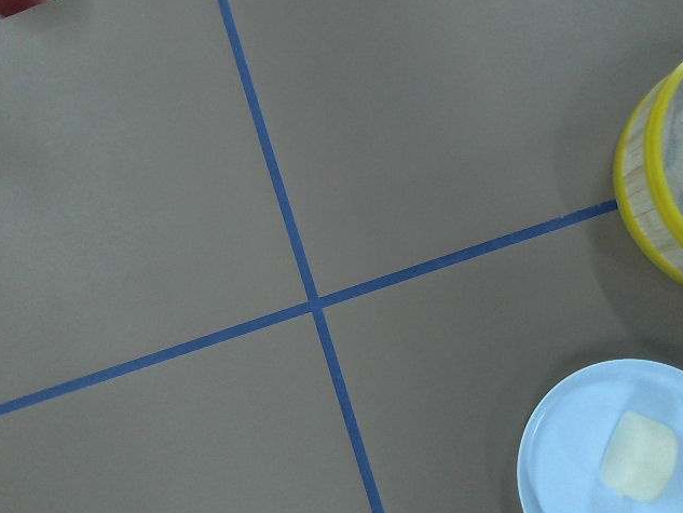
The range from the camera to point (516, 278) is 44.6 cm.
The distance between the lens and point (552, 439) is 41.7 cm.
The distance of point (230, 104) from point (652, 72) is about 39.9 cm.
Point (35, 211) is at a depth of 50.3 cm.
